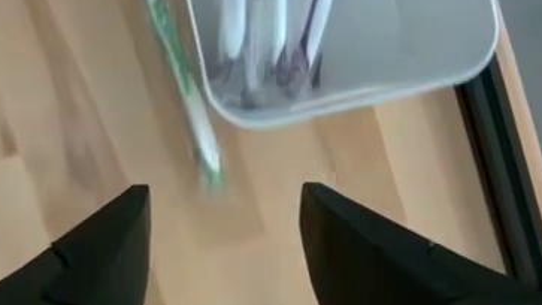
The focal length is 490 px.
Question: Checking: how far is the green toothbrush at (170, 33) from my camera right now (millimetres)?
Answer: Roughly 286 mm from the viewpoint.

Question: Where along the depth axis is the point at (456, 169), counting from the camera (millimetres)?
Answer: I'd say 332 mm.

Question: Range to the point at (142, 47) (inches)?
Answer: 11.3 in or so.

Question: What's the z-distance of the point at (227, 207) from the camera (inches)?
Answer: About 12.1 in from the camera.

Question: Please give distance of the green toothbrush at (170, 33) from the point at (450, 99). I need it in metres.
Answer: Approximately 0.180 m.

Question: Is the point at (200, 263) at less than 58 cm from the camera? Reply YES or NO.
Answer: YES

